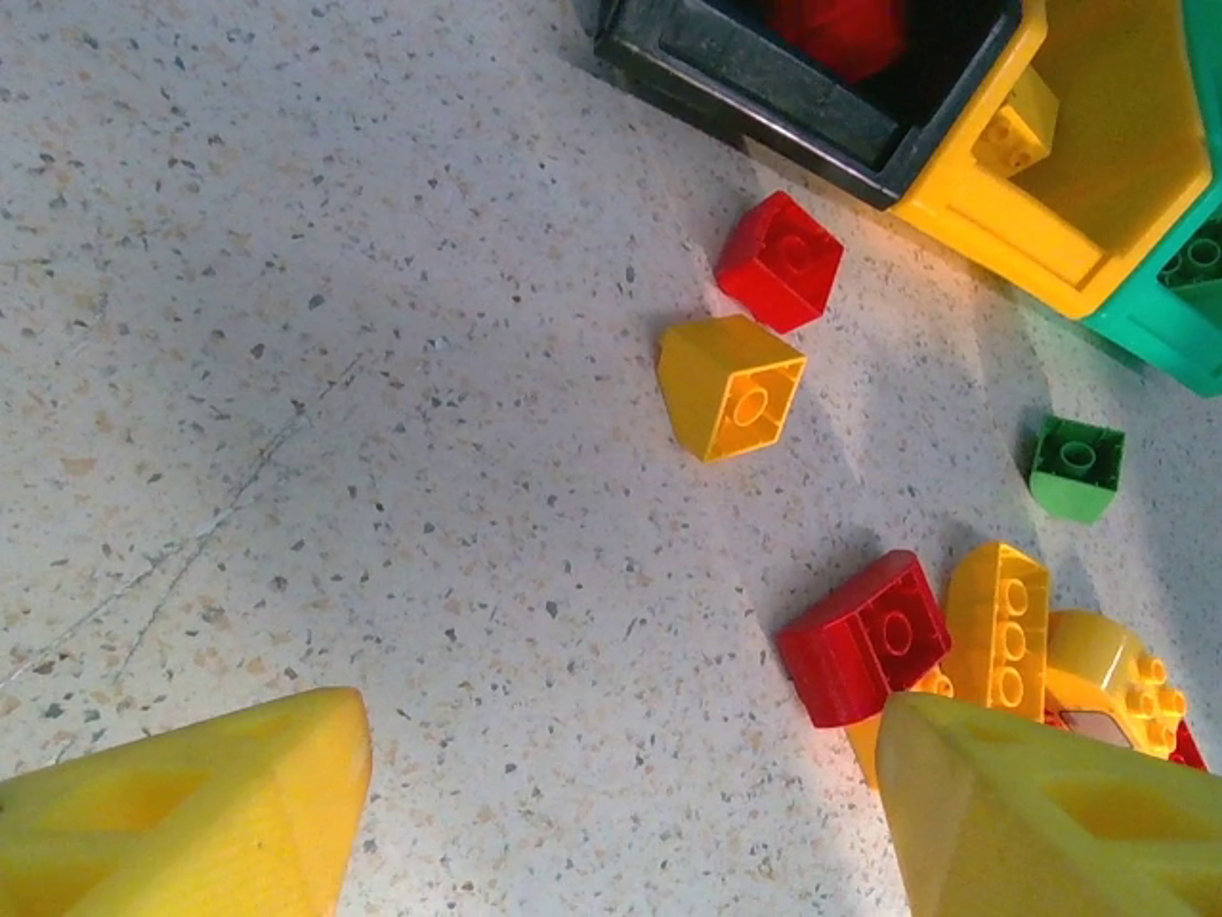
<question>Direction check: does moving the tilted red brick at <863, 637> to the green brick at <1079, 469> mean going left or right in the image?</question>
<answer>right</answer>
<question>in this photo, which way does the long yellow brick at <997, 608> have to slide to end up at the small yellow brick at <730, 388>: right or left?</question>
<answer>left</answer>
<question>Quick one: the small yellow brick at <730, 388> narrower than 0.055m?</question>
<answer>yep</answer>
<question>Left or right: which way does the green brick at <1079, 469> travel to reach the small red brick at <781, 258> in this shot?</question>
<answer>left</answer>
